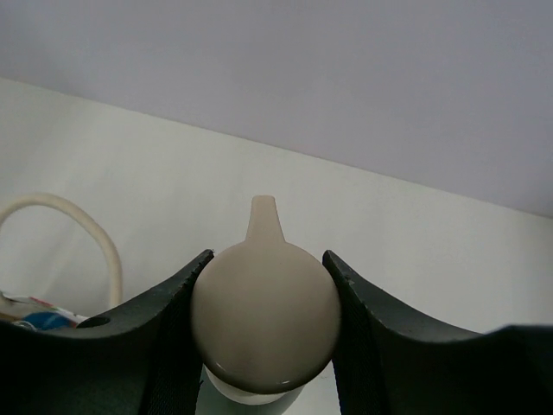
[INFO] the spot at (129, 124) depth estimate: 58.0 cm
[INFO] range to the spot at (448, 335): 6.4 cm
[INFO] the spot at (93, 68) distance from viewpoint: 53.5 cm
